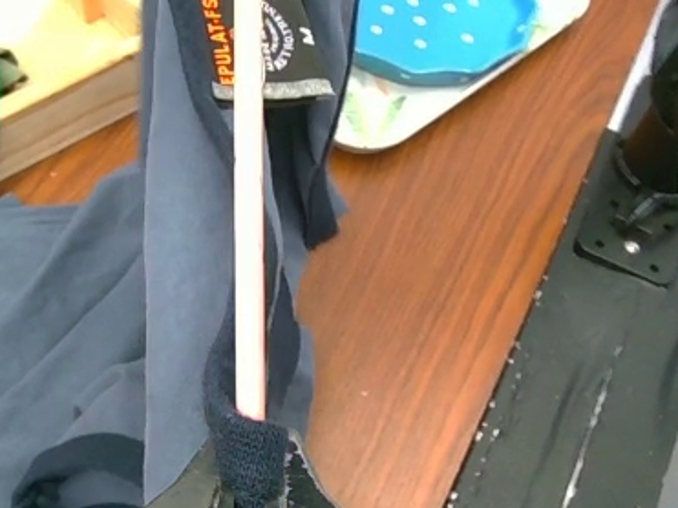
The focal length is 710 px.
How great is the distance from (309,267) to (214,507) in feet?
1.281

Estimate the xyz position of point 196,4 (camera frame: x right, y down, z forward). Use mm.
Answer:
(-36, -62, 183)

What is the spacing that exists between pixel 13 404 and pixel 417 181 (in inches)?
12.37

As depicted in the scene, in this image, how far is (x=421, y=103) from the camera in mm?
566

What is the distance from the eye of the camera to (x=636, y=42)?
650mm

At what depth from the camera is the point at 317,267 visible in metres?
0.483

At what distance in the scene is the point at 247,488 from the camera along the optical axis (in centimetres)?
10.0

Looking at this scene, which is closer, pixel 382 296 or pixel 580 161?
pixel 382 296

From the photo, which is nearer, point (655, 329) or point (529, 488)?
point (529, 488)

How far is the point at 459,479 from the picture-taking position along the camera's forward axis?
0.414 m

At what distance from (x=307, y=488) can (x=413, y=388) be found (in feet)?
1.150

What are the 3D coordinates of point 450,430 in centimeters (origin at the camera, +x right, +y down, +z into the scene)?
(6.8, 10.8, 43.1)

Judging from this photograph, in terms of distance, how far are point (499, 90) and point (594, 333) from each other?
22.3 centimetres

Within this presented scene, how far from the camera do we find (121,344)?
42.2 centimetres

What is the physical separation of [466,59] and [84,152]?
305 millimetres

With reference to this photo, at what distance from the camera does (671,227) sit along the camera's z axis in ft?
1.730

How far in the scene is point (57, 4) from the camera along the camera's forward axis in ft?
1.909

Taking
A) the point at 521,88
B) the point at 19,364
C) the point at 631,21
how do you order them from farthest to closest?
the point at 631,21, the point at 521,88, the point at 19,364

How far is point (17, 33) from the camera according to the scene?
560 millimetres

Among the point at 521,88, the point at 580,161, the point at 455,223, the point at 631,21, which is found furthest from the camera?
the point at 631,21

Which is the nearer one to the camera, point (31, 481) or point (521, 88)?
point (31, 481)

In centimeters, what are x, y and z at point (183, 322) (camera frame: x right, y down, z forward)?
(-3.8, 1.7, 17.1)

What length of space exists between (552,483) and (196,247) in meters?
0.322
